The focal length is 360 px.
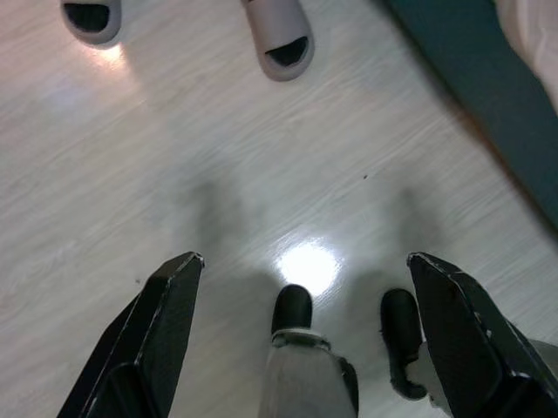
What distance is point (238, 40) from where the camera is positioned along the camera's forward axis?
70.0cm

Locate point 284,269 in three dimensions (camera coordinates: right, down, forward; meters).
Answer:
(0.001, 0.116, 0.654)

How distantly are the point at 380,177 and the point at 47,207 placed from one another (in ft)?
2.064

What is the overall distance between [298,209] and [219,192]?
0.152 meters

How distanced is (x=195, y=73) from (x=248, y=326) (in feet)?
1.623

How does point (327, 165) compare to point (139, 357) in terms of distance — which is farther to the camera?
point (327, 165)

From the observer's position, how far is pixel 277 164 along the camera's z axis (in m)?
0.668

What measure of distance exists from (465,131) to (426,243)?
0.230 meters

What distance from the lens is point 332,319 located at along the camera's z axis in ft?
2.138

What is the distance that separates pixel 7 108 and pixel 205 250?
0.479 meters

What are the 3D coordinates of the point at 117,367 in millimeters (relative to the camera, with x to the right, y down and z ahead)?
(-31, 30, 64)

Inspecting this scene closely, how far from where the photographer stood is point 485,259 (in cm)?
66.8

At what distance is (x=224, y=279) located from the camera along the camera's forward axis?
2.126ft

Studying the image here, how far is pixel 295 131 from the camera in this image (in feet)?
2.213

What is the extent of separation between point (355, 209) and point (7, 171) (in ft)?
2.183

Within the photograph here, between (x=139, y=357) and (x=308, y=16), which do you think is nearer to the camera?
(x=139, y=357)

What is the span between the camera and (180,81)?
686 mm

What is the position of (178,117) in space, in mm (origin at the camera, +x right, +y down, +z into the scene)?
(-202, -170, 675)

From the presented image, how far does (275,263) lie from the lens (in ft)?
2.145

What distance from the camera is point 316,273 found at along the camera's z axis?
657mm

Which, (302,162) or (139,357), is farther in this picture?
(302,162)
